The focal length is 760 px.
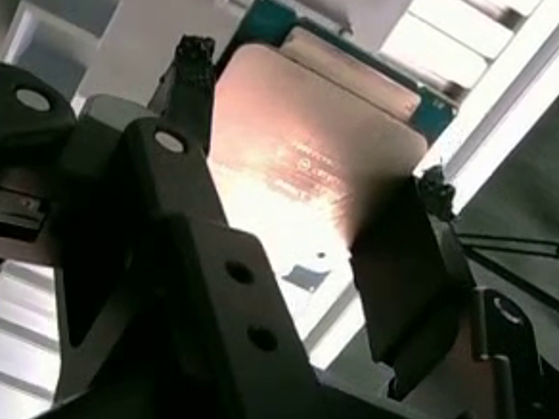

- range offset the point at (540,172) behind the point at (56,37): 1083 millimeters
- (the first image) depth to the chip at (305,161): 150 millimeters
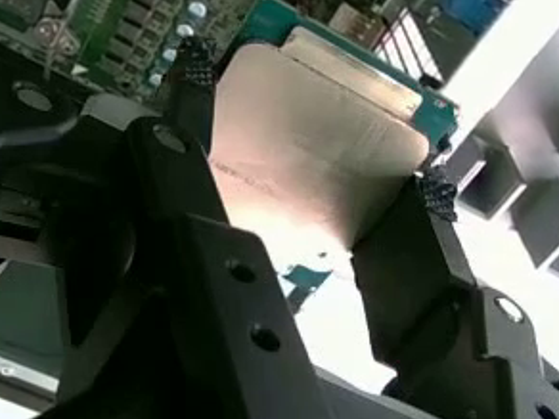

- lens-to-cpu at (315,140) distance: 145 millimeters
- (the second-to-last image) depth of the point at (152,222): 90 millimeters
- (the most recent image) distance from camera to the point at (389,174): 149 millimeters
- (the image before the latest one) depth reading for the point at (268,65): 138 millimeters
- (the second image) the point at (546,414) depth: 96 millimeters
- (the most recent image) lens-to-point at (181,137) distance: 113 millimeters
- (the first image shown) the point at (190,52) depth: 141 millimeters
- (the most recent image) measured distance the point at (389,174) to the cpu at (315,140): 17 millimeters
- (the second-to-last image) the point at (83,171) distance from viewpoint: 103 millimeters
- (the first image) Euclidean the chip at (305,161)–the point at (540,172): 1310 millimeters
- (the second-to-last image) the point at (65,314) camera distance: 106 millimeters
